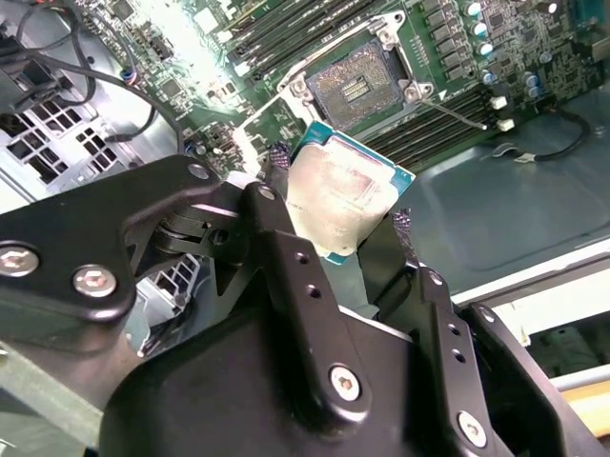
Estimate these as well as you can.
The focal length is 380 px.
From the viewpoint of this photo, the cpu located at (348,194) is 14.1 cm away.
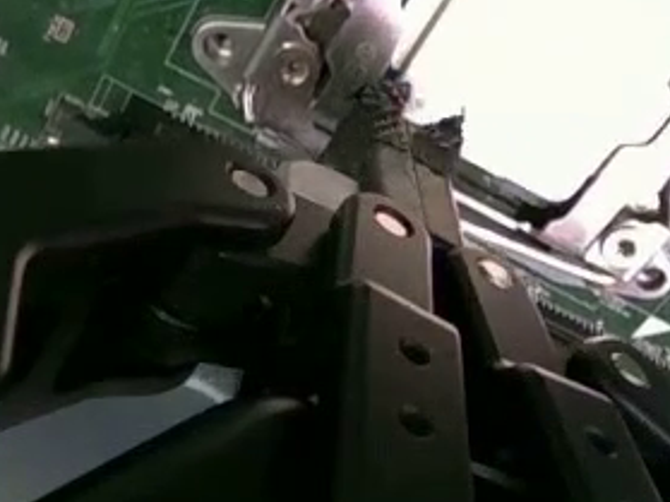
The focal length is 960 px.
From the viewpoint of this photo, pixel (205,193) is 10.6 cm away.
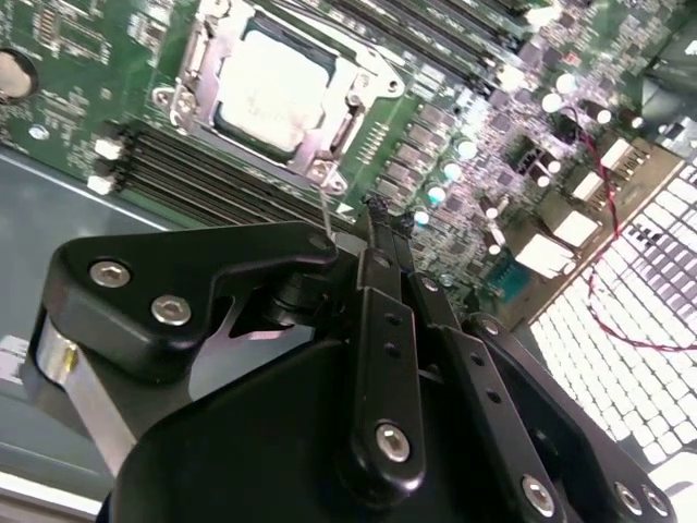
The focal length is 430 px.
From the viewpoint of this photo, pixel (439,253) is 24.2 cm away.
